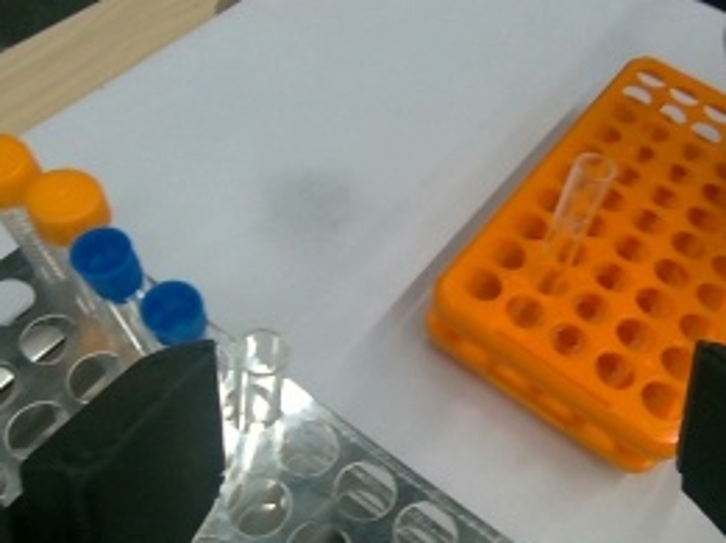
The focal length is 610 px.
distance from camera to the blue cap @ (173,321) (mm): 161
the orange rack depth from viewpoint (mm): 265
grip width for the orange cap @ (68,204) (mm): 20
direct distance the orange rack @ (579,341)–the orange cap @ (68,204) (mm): 201
